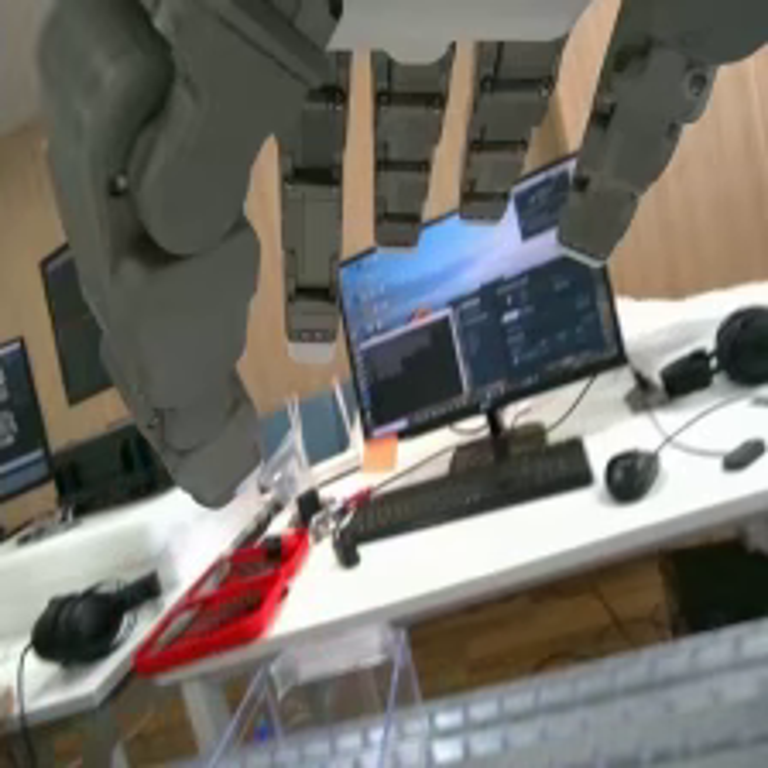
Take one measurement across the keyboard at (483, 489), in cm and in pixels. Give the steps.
Actual size ≈ 42.4 cm
Edges: (336, 540), (583, 456)
Apparent size = sqrt((583 - 336)^2 + (540 - 456)^2) = 261 px
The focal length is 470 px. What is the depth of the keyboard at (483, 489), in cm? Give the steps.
Depth = focal length * actual size / apparent size = 470 * 42.4 / 261 = 76.4 cm
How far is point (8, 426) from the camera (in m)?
1.256
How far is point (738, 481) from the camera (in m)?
0.591
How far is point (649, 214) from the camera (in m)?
2.176
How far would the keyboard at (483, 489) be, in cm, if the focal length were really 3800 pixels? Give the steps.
Depth = focal length * actual size / apparent size = 3800 * 42.4 / 261 = 617.3 cm
